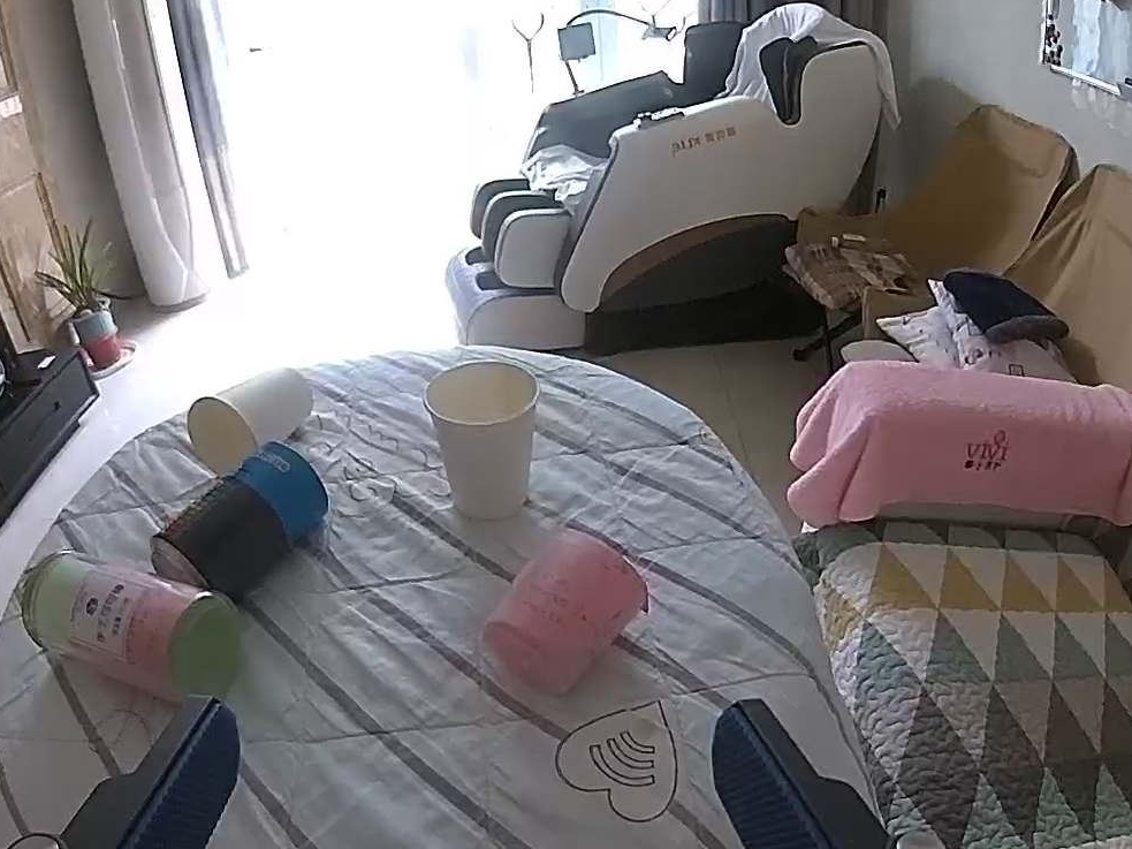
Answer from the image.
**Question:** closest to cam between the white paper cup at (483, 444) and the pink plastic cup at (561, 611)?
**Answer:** The pink plastic cup is nearer the lens.

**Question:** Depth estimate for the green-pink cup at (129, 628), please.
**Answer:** The green-pink cup at (129, 628) sits about 34.8 centimeters away.

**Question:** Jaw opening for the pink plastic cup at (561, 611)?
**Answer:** 6.0 centimeters or so.

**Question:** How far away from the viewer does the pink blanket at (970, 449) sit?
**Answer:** Roughly 79.9 centimeters.

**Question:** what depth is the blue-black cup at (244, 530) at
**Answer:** I'd estimate 42.0 centimeters.

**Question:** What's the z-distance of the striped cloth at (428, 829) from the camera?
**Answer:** Roughly 31.4 centimeters from the viewpoint.

